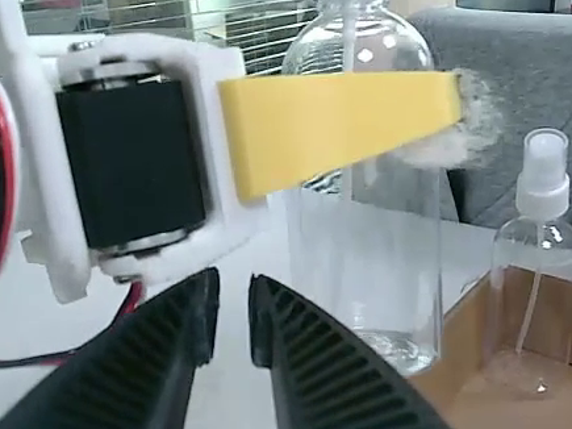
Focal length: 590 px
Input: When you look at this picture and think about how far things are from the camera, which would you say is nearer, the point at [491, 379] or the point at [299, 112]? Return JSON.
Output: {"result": "point at [299, 112]"}
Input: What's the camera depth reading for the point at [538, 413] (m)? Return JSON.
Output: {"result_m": 0.310}
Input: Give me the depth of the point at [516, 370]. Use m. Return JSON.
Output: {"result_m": 0.322}
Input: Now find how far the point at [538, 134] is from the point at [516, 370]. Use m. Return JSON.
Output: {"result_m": 0.127}
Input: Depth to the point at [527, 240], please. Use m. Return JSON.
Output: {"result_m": 0.294}
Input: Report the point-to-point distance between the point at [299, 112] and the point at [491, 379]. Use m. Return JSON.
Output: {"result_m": 0.276}
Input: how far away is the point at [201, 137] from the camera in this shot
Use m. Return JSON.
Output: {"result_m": 0.098}
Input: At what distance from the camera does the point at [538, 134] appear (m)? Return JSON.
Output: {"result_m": 0.275}
